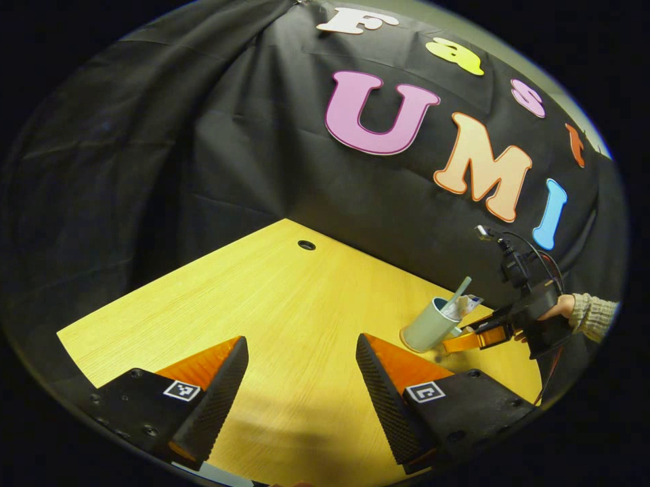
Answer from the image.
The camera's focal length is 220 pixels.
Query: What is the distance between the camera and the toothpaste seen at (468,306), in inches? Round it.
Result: 12 in.
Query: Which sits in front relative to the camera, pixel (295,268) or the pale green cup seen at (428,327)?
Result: The pale green cup seen at (428,327).
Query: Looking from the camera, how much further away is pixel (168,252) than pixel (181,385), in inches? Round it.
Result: 26 in.
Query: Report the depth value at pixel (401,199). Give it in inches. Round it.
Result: 24 in.
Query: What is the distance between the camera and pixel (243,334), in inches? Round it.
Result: 10 in.
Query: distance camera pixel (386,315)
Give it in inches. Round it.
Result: 16 in.
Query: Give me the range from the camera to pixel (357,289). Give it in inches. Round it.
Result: 19 in.
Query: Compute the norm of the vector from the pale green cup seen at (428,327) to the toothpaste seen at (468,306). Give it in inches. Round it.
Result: 3 in.
